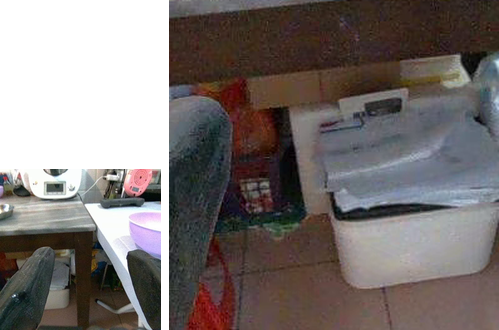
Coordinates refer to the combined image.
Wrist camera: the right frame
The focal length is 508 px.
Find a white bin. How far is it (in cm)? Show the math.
Position in the image: (418, 221)
Edge pixels: (337, 251), (493, 240)
Apparent span = √((493 − 337)² + (251 − 240)²) = 156 px
Real span ≈ 30.0 cm
Depth = focal length × real span ÷ apparent span = 508 × 30.0 ÷ 156 = 97.7 cm
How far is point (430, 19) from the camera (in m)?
0.436
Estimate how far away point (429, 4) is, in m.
0.426
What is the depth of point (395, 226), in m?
0.918
